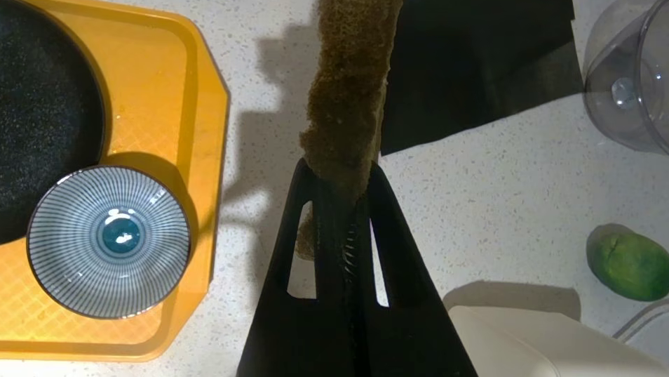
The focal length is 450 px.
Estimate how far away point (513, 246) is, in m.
0.47
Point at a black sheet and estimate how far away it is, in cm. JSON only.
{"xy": [473, 33], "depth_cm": 45.4}
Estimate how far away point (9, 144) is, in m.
0.36
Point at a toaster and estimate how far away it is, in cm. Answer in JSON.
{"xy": [565, 363], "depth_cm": 30.9}
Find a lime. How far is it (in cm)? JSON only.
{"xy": [630, 263], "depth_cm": 43.9}
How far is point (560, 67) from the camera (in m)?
0.47
